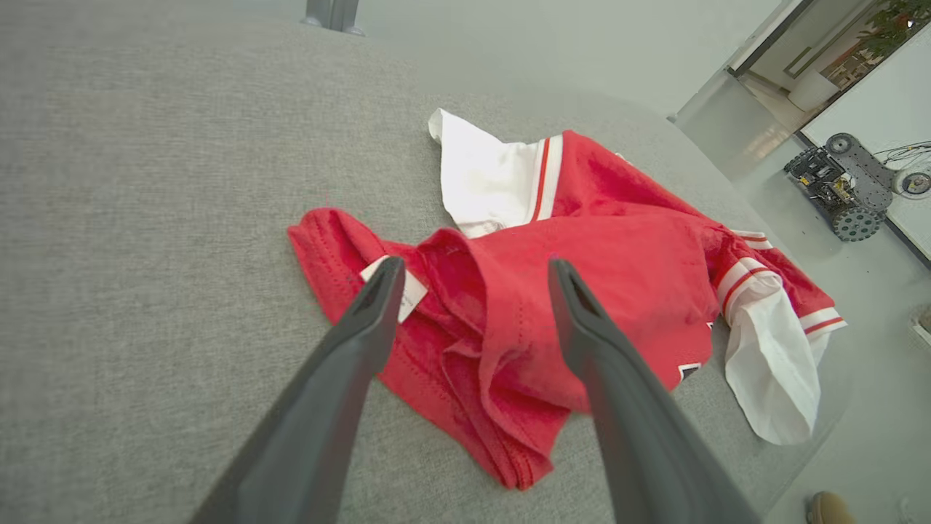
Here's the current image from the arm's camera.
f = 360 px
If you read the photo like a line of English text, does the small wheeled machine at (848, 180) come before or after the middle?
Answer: After
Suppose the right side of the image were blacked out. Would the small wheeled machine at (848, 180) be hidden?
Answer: Yes
